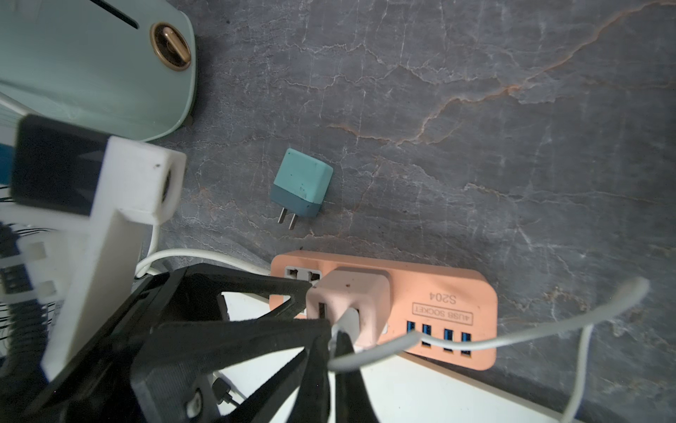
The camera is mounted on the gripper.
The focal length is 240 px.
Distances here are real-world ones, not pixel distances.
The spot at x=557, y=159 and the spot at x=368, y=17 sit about 176 millimetres from each other.
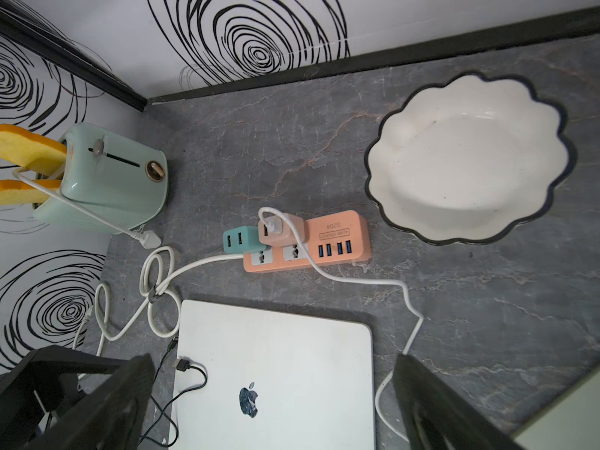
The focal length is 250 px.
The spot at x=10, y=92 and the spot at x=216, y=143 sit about 451 millimetres from each other.
